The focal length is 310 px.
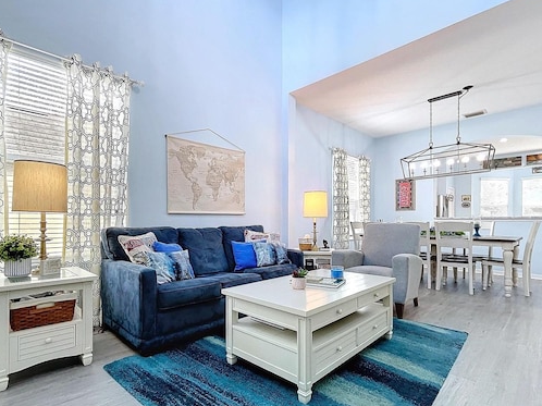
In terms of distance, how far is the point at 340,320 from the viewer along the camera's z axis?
216 cm

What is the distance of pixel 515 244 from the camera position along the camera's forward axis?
13.1 feet

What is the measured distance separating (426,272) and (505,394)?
3.57m

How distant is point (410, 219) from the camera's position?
21.6 feet

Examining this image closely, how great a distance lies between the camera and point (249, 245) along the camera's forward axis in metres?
3.46

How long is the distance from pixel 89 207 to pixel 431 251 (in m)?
4.61

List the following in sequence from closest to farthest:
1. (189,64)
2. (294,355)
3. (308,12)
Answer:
(294,355) < (189,64) < (308,12)

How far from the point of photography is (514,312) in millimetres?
3240

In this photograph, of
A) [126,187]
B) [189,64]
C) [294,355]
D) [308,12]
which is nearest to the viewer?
[294,355]

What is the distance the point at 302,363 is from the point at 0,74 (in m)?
2.93

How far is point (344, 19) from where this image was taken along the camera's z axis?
13.2 ft

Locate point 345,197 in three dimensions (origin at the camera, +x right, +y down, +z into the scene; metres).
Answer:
(1.40, -0.09, 5.90)

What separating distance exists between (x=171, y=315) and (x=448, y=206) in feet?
21.3

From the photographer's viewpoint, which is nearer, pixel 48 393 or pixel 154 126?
pixel 48 393

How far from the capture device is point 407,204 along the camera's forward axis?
261 inches

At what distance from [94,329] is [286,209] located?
114 inches

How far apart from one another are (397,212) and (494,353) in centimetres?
467

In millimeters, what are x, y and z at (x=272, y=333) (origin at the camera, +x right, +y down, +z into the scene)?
(8, 811, 1879)

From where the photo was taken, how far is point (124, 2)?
3.13 m

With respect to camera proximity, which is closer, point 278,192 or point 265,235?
point 265,235

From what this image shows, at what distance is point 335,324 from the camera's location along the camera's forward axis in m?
2.07

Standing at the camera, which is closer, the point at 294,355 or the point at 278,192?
the point at 294,355

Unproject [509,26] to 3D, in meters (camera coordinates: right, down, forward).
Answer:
(2.33, -1.71, 3.18)
